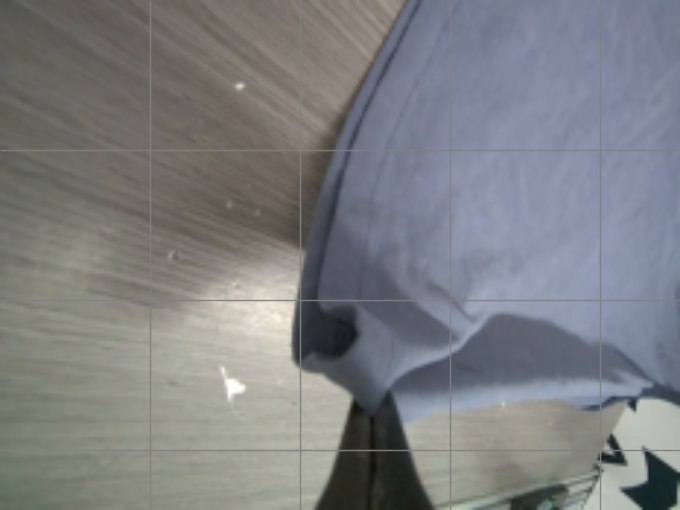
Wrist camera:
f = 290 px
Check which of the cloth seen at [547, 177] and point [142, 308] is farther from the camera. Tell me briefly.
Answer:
Probably the cloth seen at [547, 177].
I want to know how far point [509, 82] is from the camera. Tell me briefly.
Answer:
The camera is 14 centimetres from point [509, 82].
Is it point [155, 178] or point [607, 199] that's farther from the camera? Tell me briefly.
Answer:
Point [607, 199], I'd say.
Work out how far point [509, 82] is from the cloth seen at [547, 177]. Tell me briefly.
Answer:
I'd say 7 centimetres.
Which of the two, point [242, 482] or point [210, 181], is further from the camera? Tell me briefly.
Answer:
Point [242, 482] lies farther out.
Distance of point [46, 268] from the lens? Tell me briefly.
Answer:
Roughly 10 centimetres.
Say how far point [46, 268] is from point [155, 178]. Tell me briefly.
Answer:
Roughly 4 centimetres in a straight line.
